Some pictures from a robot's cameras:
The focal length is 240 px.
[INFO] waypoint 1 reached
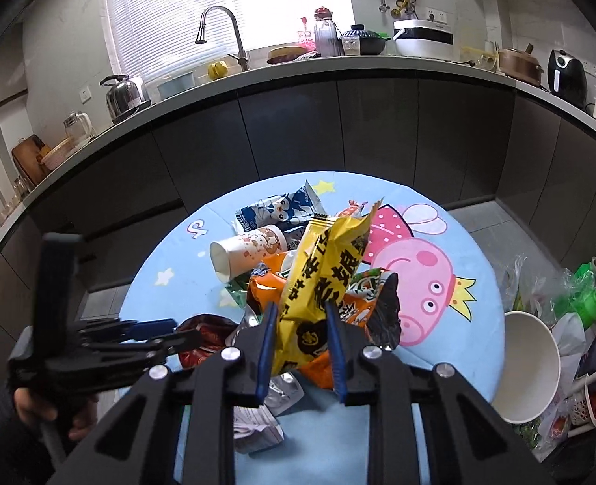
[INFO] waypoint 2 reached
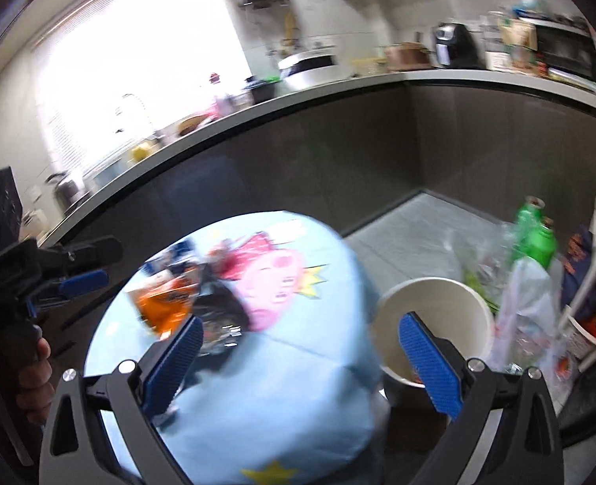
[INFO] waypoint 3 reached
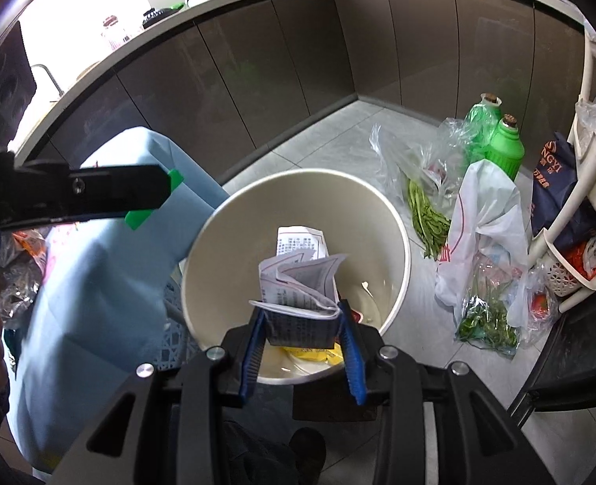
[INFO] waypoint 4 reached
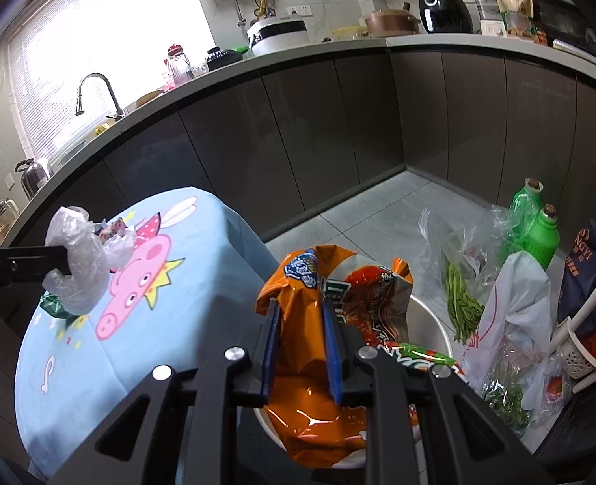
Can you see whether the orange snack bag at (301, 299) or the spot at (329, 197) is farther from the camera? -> the spot at (329, 197)
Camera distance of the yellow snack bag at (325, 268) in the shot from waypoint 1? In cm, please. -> about 11.8 centimeters
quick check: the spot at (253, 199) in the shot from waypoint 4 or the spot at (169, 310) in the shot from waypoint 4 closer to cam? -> the spot at (169, 310) in the shot from waypoint 4
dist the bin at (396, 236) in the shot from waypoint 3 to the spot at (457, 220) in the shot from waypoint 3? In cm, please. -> about 44.8 centimeters
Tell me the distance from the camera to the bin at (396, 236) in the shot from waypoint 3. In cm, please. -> about 18.0 centimeters
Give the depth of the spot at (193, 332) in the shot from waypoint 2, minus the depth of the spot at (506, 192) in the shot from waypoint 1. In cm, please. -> -93.1 centimeters
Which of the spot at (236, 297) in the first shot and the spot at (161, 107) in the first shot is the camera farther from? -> the spot at (161, 107) in the first shot
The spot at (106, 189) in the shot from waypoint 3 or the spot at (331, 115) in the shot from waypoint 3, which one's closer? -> the spot at (106, 189) in the shot from waypoint 3
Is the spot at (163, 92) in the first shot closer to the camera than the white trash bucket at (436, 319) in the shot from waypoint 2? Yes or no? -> no
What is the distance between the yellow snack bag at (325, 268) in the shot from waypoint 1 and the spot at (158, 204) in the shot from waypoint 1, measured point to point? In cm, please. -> about 99.7 centimeters
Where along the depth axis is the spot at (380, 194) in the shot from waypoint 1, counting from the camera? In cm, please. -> about 40.5 centimeters
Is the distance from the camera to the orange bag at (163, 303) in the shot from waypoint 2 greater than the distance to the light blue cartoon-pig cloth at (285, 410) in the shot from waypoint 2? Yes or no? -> yes
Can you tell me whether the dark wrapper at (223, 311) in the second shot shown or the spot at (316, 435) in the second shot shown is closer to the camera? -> the spot at (316, 435) in the second shot shown
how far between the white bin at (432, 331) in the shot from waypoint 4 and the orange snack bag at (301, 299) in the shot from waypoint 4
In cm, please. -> about 17.0 centimeters
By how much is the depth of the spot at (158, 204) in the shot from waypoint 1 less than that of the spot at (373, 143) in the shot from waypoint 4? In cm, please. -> 24.0 centimeters
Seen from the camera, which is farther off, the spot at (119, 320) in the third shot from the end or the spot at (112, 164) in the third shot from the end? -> the spot at (112, 164) in the third shot from the end
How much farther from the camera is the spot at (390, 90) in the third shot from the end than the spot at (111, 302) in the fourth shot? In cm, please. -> 83.1 centimeters
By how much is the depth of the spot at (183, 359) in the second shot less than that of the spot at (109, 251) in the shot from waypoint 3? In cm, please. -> 4.3 centimeters
